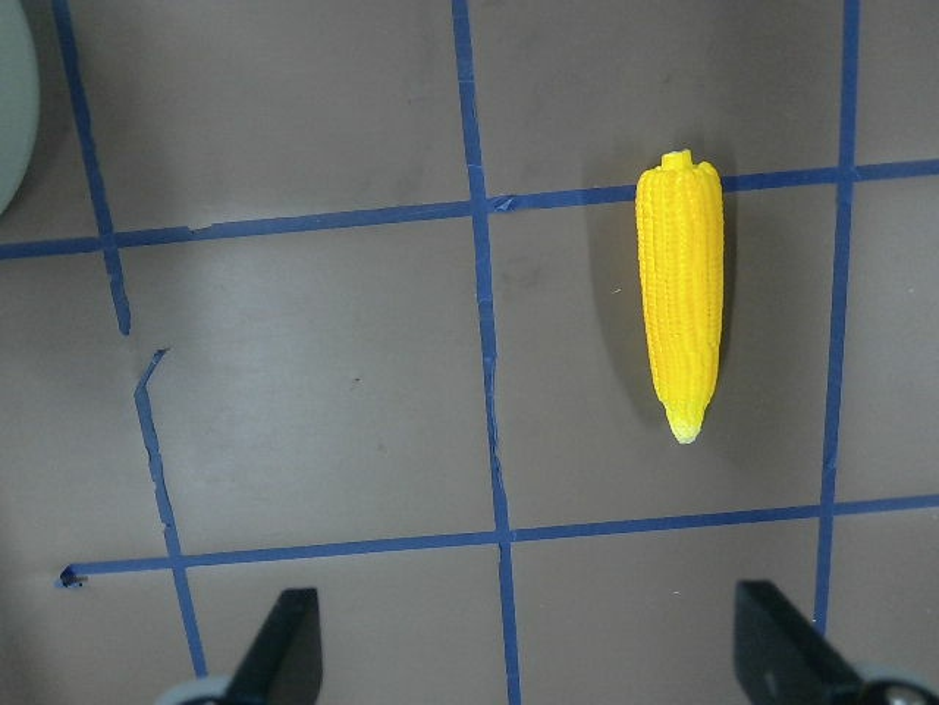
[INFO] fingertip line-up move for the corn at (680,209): right by 4 inches and up by 5 inches
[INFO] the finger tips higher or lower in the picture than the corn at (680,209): lower
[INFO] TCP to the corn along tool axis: 10 inches
